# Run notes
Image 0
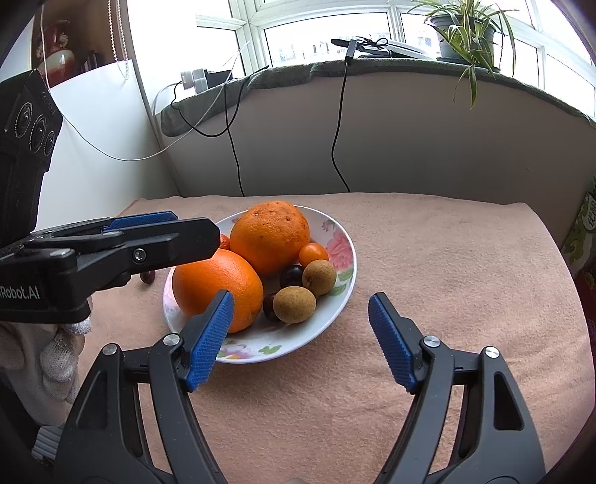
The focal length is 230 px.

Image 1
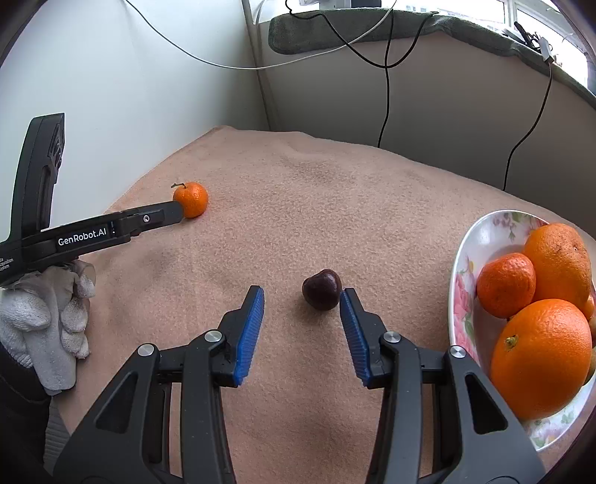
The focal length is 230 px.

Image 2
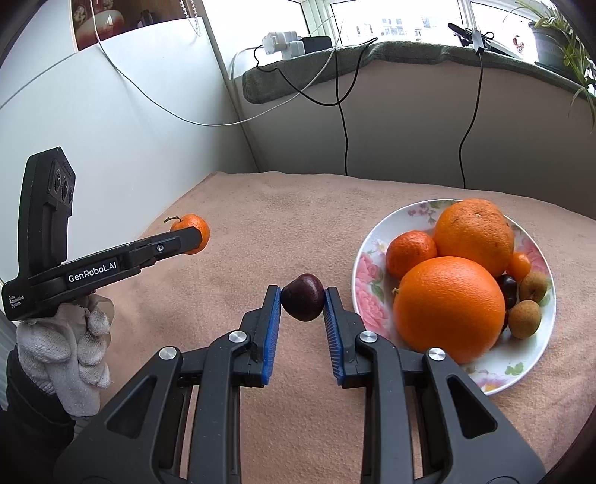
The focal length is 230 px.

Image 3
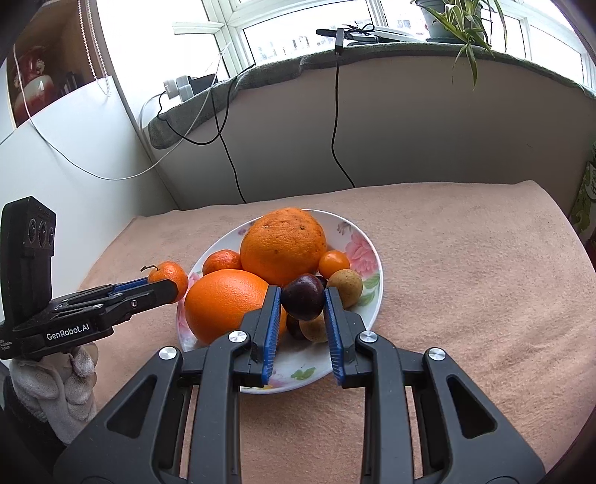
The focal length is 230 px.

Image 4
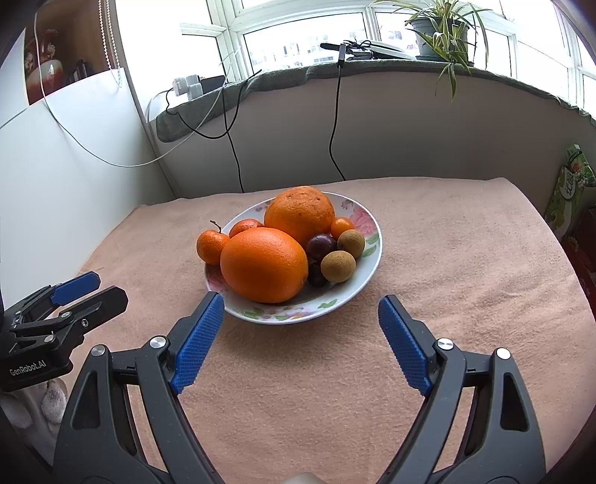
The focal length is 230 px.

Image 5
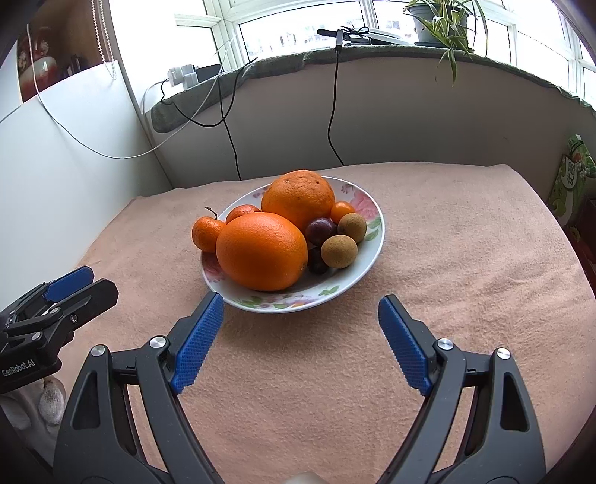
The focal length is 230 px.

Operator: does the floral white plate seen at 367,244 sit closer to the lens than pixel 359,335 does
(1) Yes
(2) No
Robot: 2
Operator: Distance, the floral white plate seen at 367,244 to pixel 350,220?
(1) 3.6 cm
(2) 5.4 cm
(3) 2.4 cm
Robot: 3
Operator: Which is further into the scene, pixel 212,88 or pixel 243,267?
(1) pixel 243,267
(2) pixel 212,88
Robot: 2
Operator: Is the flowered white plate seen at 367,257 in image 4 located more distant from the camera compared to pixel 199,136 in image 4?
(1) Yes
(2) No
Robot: 2
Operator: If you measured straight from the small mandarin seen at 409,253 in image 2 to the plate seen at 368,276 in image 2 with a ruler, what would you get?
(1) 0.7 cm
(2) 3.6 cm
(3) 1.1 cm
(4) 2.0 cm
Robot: 2
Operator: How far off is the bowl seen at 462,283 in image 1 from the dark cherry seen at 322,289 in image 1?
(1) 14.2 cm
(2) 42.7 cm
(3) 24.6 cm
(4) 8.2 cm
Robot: 4
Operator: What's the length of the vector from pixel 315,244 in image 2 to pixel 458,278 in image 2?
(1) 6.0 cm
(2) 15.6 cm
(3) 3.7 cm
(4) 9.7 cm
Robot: 2
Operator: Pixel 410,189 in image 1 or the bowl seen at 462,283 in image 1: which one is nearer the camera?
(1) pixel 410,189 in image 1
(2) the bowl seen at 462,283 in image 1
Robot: 2
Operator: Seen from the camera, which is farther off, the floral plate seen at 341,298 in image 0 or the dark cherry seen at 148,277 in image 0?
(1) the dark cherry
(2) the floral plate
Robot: 1
